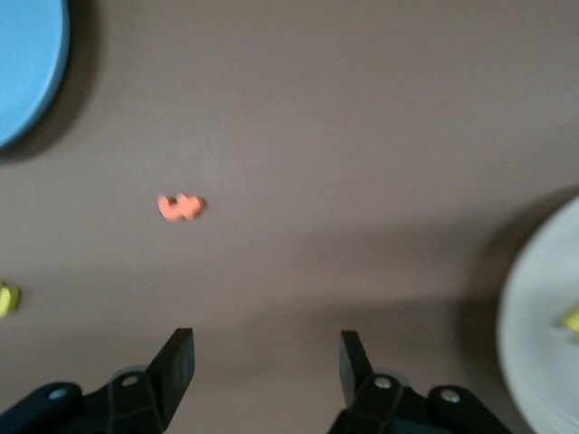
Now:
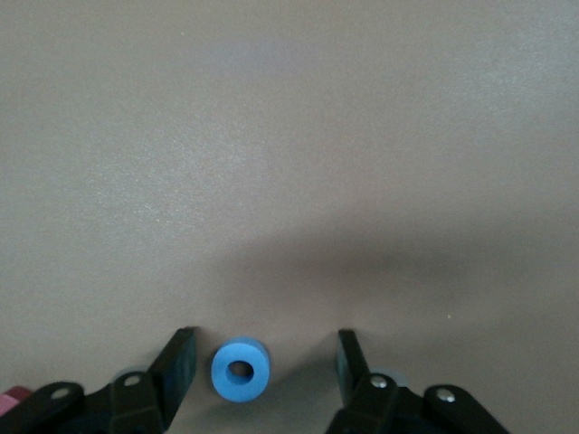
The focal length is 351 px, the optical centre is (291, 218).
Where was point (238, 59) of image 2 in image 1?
[158, 289]
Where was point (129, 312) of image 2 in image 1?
hidden
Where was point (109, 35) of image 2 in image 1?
[92, 260]
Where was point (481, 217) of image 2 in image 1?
[279, 407]
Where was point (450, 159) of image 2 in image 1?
[267, 372]
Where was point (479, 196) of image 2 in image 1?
[280, 396]
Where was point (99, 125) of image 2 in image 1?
[82, 308]
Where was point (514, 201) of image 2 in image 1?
[300, 403]
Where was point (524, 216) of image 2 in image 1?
[304, 413]
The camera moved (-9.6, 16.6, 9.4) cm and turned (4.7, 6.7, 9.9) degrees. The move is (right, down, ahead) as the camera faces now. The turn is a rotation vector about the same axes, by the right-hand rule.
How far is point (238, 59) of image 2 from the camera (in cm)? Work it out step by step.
Match in image 1: (158, 289)
Lens distortion: small
With the camera's turn undone = (158, 289) rotated by (-4.7, -6.7, -9.9) degrees = (123, 351)
Parallax in y = 351 - 59 = 292 px
Pixels from centre = 351 - 218 = 133 px
Depth = (focal length * move down - pixels from centre * move ahead) / parallax = (351 * 16.6 - 133 * 9.4) / 292 = (5826.6 - 1250.2) / 292 = 4576.4 / 292 = 15.7 cm
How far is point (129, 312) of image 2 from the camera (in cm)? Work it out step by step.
Match in image 1: hidden, so can't triangulate
Depth: about 15.4 cm
